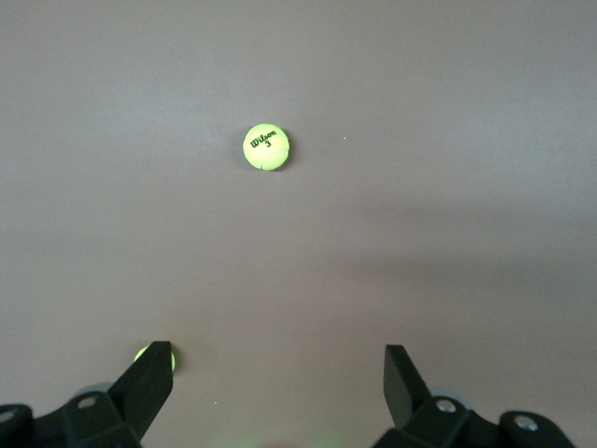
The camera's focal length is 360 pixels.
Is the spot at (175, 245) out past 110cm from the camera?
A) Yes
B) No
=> B) No
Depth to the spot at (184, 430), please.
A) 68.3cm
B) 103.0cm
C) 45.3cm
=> A) 68.3cm
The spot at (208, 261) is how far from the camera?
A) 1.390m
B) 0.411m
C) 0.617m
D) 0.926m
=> C) 0.617m
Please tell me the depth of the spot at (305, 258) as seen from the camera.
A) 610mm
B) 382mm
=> A) 610mm
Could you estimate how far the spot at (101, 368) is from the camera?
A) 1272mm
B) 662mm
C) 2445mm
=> B) 662mm
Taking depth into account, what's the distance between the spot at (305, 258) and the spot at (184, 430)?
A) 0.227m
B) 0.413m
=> B) 0.413m
